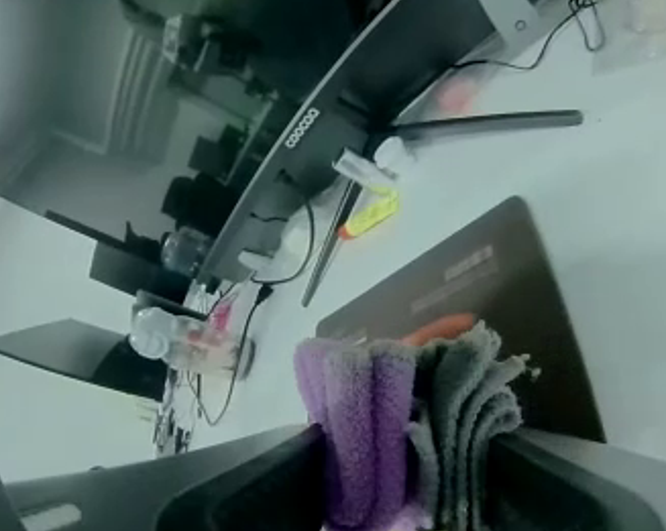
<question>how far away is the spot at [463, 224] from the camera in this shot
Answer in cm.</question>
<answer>20 centimetres</answer>
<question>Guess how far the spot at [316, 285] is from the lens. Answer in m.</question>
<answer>0.37 metres</answer>
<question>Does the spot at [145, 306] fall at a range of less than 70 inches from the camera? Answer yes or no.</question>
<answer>yes</answer>
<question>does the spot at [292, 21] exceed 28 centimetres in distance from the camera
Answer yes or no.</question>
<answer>no</answer>
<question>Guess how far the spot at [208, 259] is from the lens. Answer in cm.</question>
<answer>41 centimetres</answer>
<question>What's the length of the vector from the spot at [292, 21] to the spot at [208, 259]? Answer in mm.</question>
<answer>304 millimetres</answer>
